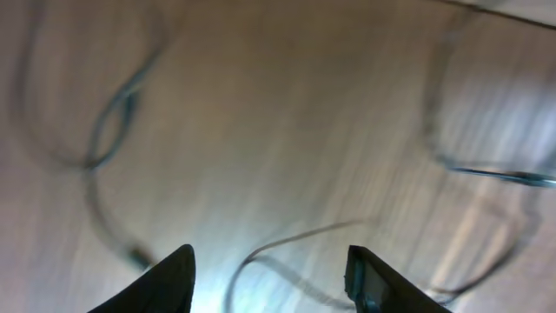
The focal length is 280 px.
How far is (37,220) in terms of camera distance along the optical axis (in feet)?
1.110

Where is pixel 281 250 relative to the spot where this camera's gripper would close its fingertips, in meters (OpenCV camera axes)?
(0.007, 0.060, 0.188)

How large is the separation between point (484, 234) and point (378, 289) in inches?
9.10

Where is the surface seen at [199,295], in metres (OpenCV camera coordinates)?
(-0.084, 0.155, 0.312)

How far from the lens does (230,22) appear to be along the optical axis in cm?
25.2

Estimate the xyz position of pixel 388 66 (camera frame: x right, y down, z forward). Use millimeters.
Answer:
(94, -74, 233)

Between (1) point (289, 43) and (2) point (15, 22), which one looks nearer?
(1) point (289, 43)

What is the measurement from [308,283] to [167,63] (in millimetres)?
259

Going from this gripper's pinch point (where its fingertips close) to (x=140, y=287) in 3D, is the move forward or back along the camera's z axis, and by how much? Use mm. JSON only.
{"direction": "back", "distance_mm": 31}

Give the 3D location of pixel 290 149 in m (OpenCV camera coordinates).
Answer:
(0.014, -0.006, 0.262)

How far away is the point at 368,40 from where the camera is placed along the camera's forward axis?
0.764 feet

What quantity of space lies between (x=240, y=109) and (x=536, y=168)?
253 mm

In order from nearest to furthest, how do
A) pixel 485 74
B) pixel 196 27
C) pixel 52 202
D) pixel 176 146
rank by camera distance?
pixel 485 74 < pixel 196 27 < pixel 176 146 < pixel 52 202

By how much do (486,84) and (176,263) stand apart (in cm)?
25.7

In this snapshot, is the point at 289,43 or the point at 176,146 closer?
the point at 289,43

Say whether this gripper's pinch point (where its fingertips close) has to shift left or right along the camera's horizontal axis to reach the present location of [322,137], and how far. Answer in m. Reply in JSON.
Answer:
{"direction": "right", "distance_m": 0.043}

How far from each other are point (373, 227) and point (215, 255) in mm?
164

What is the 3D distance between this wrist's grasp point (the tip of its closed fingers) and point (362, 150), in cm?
17.8

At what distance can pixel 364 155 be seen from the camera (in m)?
0.250

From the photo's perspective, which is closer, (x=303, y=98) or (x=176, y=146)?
(x=303, y=98)

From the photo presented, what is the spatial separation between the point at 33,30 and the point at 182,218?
252 mm

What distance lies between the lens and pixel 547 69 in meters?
0.212

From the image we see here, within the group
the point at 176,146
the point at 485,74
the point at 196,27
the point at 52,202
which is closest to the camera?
the point at 485,74

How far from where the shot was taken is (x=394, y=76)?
23.4 centimetres

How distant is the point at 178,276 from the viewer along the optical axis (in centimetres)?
7.8

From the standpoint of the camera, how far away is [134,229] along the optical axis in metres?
0.313

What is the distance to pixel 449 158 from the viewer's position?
0.236 metres
